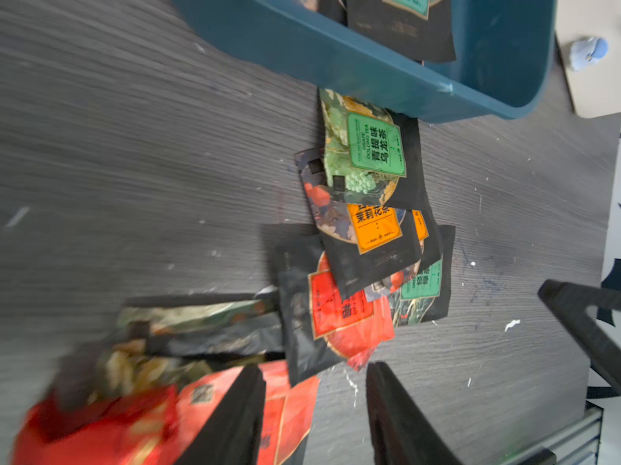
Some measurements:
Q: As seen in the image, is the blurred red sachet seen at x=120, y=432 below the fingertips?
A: Yes
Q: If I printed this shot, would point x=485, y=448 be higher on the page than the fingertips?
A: No
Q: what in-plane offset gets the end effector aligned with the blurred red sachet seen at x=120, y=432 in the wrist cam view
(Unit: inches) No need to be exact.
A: Left by 3 inches; down by 1 inch
